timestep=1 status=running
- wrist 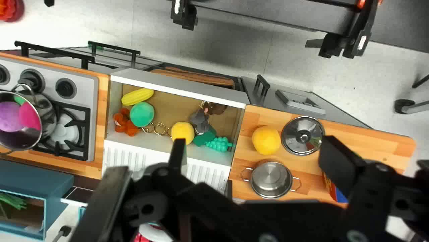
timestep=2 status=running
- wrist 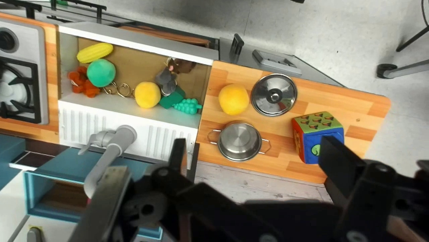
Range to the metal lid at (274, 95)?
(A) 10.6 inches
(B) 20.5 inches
(B)
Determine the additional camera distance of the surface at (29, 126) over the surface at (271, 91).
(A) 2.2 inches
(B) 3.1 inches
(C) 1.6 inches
(B)
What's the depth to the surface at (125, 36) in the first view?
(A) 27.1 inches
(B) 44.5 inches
(B)
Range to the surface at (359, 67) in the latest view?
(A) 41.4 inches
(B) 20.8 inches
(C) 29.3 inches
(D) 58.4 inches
(A)
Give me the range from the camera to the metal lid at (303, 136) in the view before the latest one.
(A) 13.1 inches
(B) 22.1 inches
(B)
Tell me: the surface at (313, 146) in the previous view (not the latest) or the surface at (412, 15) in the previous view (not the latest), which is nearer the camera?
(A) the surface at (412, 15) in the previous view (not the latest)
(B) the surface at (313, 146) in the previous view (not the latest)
(A)
